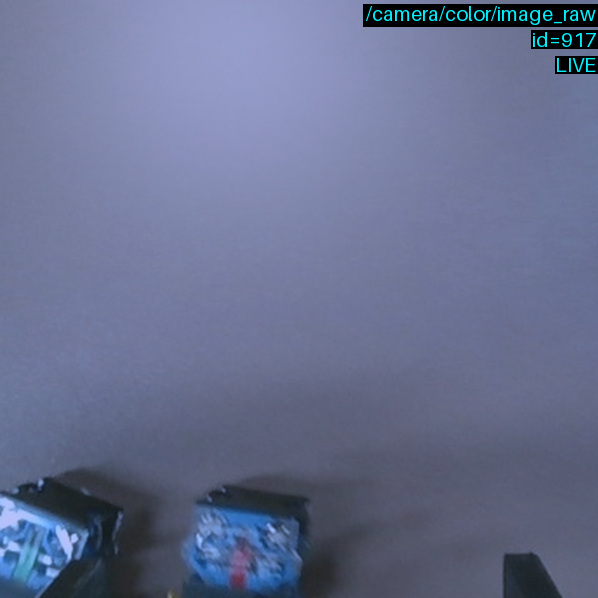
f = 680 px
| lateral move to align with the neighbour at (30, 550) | 3.5 inches left |
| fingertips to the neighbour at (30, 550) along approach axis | 1.8 inches |
